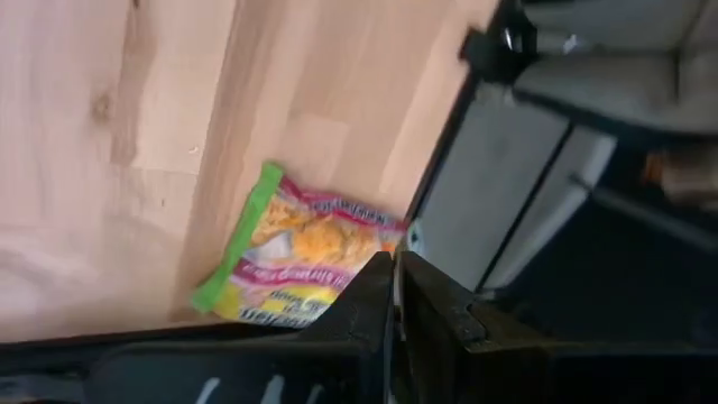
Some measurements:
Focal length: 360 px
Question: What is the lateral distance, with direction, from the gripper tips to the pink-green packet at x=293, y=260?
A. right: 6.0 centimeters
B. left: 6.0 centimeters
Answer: B

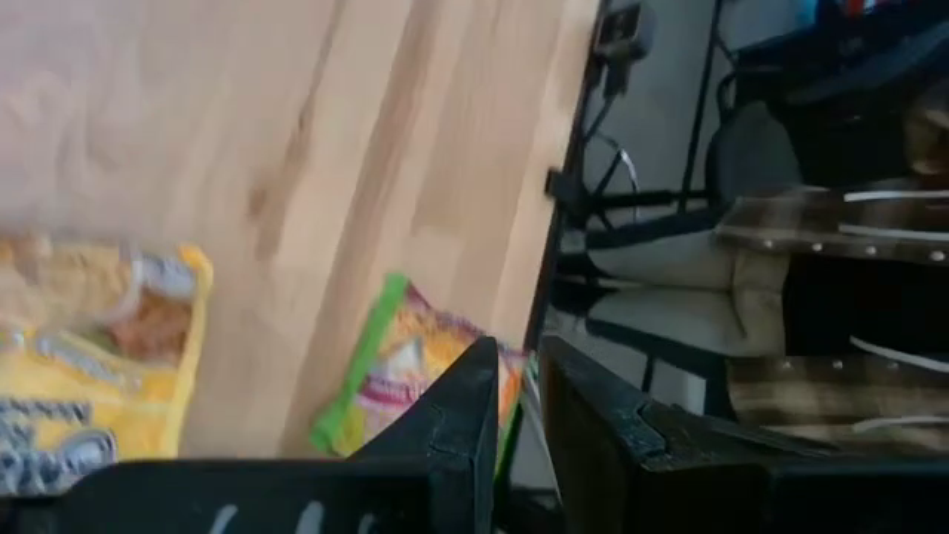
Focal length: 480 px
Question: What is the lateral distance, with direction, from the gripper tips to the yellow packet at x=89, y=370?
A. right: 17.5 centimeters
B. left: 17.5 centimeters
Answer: B

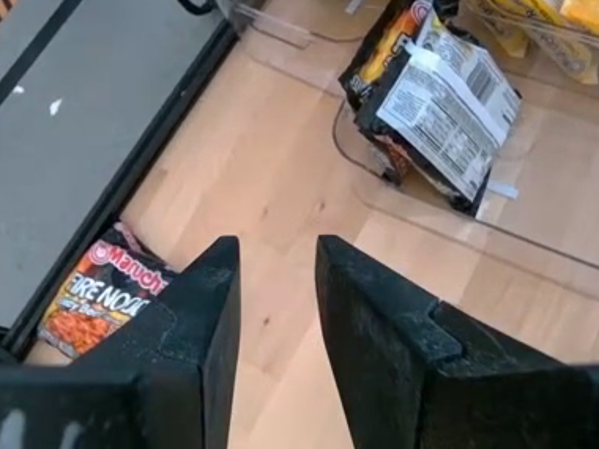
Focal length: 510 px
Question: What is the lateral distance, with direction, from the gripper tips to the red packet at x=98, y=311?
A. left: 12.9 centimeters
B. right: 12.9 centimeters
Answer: A

